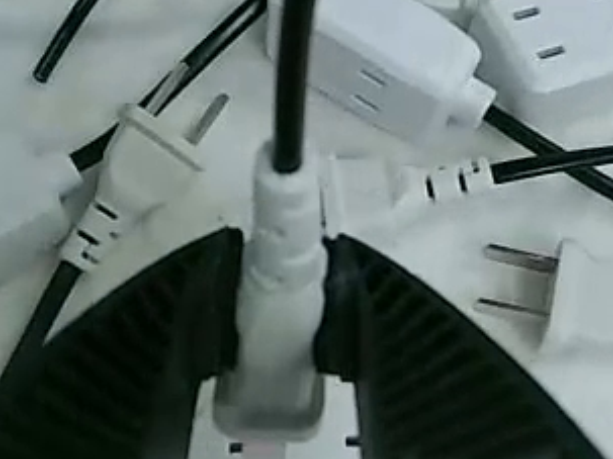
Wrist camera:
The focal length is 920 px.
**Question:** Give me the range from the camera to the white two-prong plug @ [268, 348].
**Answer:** Somewhere near 0.129 metres.

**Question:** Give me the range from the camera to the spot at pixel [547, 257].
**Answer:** Somewhere near 0.208 metres.

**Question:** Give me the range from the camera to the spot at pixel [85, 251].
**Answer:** Somewhere near 0.210 metres.

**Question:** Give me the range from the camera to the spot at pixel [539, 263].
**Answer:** Somewhere near 0.208 metres.

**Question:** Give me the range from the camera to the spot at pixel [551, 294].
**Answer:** Somewhere near 0.201 metres.

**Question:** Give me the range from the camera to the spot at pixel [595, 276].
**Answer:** Somewhere near 0.200 metres.

